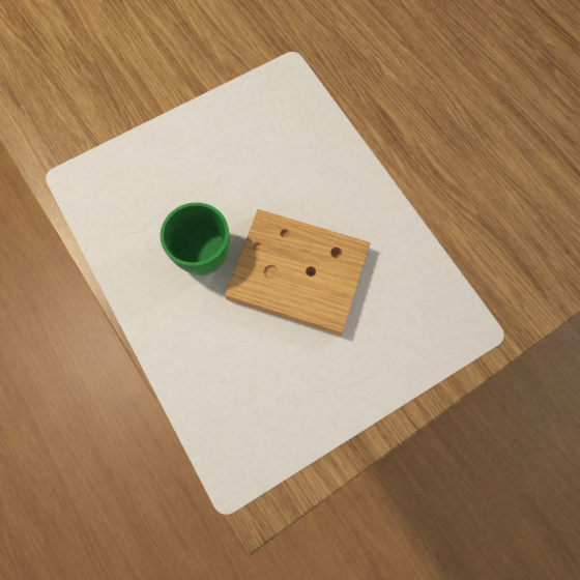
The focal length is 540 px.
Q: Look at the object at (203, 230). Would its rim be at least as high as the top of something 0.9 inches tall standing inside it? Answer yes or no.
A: yes
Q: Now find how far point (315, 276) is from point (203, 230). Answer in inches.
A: 5.0
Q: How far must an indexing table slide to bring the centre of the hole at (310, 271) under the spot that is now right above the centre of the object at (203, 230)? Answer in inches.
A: 4.5
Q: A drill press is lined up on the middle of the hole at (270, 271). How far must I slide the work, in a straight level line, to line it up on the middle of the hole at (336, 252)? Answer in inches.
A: 2.7
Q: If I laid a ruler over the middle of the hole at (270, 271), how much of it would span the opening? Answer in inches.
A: 0.6
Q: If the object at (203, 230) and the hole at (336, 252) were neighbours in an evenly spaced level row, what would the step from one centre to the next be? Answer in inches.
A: 5.4
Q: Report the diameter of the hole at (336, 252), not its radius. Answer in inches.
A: 0.5
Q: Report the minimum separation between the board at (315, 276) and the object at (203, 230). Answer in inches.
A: 0.5
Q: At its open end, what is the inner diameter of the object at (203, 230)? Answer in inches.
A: 2.3
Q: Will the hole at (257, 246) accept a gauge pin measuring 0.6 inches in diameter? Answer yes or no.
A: no
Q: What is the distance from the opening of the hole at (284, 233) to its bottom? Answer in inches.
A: 0.2
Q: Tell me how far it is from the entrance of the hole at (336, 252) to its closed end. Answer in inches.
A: 0.4
